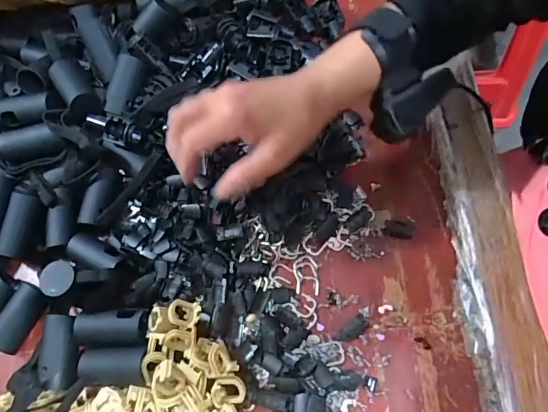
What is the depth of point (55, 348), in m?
0.359
